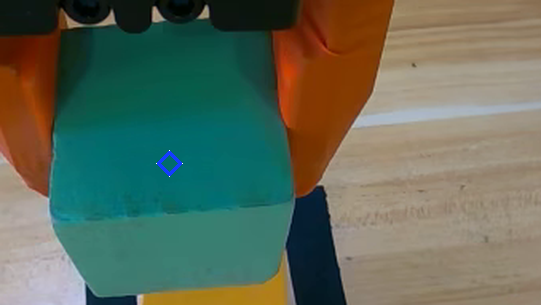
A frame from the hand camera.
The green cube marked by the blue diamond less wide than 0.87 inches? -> no
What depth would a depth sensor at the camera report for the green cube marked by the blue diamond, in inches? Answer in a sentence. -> It's roughly 4.3 inches from the lens.
